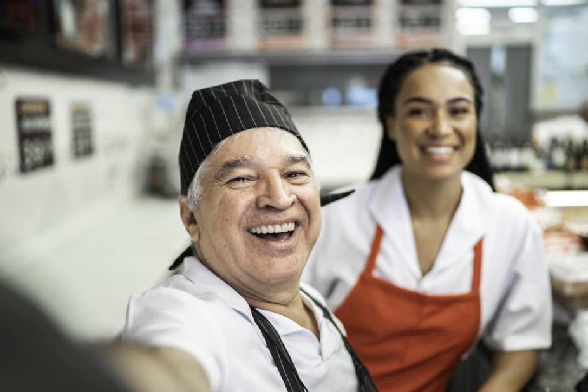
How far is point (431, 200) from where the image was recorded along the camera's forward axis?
1623 millimetres

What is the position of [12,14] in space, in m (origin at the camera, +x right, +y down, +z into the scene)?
(-1.05, -0.68, 1.99)

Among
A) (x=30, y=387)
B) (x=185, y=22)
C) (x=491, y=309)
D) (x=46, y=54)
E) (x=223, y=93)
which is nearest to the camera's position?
(x=30, y=387)

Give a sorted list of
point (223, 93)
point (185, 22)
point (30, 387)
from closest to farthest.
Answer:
point (30, 387)
point (223, 93)
point (185, 22)

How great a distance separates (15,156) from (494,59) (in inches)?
207

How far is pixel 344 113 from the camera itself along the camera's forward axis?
501cm

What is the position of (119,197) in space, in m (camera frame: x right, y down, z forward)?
(-1.26, 0.01, 3.88)

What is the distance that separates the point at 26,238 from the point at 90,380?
91.3 inches

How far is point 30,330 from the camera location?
0.26 metres

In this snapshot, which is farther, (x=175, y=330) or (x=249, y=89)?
(x=249, y=89)

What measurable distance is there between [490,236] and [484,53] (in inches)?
199

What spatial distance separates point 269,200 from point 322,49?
164 inches

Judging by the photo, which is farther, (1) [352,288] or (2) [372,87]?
(2) [372,87]

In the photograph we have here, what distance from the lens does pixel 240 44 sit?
4.83 m

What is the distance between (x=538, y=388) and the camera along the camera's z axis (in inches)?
53.5

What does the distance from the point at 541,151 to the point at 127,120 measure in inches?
137

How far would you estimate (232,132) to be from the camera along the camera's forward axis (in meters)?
0.92

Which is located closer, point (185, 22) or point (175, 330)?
point (175, 330)

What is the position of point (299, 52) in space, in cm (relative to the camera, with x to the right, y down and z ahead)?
(5, -129, 482)

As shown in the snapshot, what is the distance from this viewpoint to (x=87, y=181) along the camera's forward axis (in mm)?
3205

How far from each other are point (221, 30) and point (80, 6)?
6.96ft

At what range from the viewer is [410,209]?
1649mm

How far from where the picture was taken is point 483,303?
4.94 feet
